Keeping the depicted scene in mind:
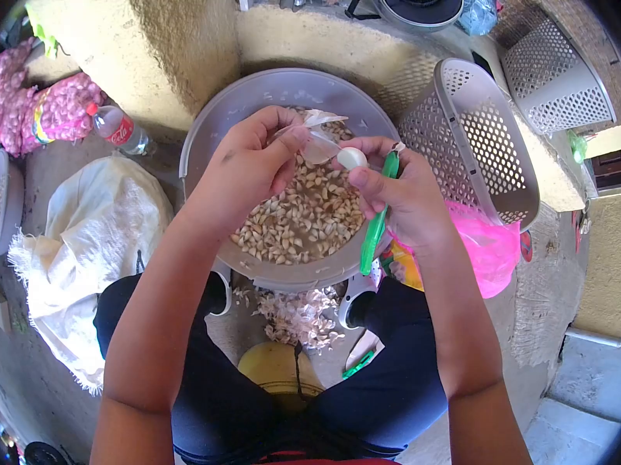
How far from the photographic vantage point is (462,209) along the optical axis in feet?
1.537

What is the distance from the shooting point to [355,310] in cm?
64.6

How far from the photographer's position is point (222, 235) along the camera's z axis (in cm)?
17.4

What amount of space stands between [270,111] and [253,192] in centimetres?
7.1

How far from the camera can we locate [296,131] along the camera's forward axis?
176 mm

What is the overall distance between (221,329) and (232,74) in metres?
0.764

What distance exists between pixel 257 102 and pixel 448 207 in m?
0.579

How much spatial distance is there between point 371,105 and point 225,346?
2.663 ft

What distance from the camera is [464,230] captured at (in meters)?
0.408

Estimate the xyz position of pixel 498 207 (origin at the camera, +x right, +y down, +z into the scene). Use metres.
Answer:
(0.578, -0.080, 0.564)

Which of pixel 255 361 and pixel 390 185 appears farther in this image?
pixel 255 361

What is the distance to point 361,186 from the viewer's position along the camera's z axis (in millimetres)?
171

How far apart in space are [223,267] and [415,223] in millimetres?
528

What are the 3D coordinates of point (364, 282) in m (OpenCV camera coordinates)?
(0.153, 0.140, 0.656)

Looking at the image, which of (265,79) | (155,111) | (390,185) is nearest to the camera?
(390,185)

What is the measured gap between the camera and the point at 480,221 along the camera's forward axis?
1.306 ft

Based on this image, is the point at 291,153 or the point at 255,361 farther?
the point at 255,361

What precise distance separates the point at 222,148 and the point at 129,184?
39.0 centimetres

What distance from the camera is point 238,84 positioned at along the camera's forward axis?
49.2 centimetres

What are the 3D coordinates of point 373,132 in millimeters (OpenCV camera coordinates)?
(178, -281, 617)

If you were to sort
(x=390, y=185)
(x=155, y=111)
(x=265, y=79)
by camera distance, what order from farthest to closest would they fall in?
(x=265, y=79) > (x=155, y=111) > (x=390, y=185)

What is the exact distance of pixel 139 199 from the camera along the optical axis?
40.6cm
